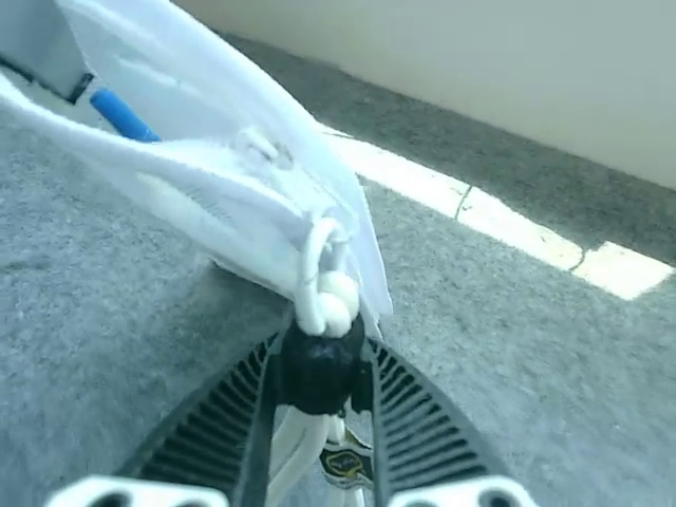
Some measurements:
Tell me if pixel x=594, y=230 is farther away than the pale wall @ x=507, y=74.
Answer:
No.
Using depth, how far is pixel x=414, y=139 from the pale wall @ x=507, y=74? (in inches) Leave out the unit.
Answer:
3.9
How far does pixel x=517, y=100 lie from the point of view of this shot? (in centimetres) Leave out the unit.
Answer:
43.6
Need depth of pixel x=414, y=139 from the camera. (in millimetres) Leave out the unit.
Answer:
434
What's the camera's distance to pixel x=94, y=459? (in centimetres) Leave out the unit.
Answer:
22.9
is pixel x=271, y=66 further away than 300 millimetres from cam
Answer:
Yes.
